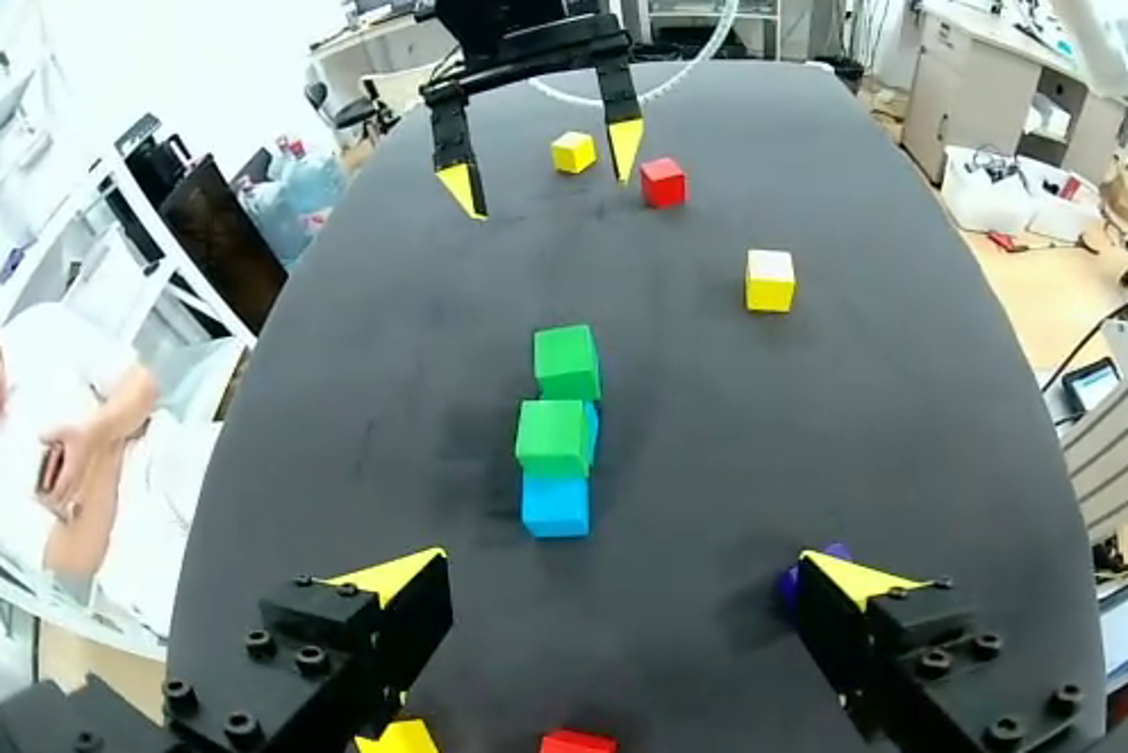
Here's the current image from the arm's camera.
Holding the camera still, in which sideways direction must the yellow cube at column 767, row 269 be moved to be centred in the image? Left
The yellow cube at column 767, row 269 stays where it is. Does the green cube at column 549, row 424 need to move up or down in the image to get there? Up
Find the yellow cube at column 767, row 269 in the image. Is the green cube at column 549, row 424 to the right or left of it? Left
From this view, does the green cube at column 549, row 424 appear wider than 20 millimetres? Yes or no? Yes
